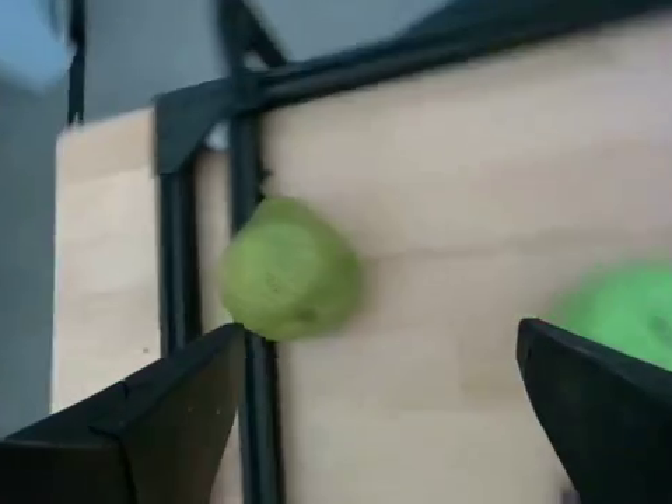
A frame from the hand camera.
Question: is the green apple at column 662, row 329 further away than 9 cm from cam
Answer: Yep.

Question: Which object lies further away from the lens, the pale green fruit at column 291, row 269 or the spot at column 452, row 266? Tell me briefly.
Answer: My answer is the spot at column 452, row 266.

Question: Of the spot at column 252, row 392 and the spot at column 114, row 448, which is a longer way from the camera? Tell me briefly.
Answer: I think the spot at column 252, row 392.

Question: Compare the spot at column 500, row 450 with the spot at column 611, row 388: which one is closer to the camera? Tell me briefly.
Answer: The spot at column 611, row 388.

